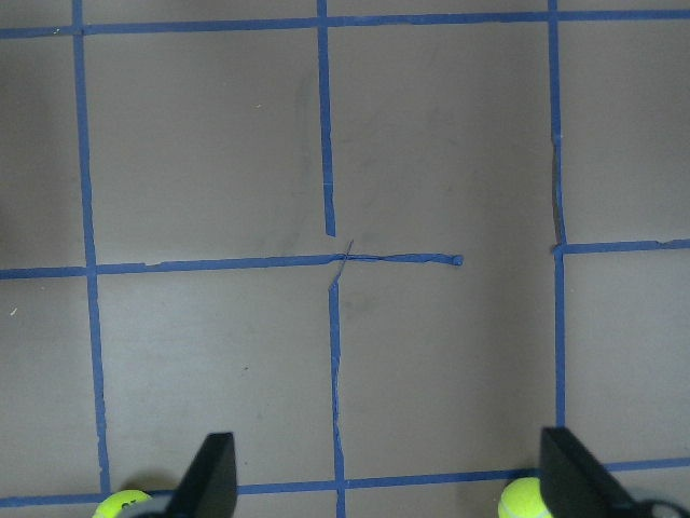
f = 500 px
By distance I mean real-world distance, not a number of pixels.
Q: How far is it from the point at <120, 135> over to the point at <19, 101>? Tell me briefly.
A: Estimated: 104 mm.
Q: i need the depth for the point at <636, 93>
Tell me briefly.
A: Its depth is about 522 mm.
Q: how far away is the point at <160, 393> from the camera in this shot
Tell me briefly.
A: Looks like 518 mm.
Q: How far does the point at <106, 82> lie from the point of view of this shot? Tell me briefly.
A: Estimated at 499 mm.
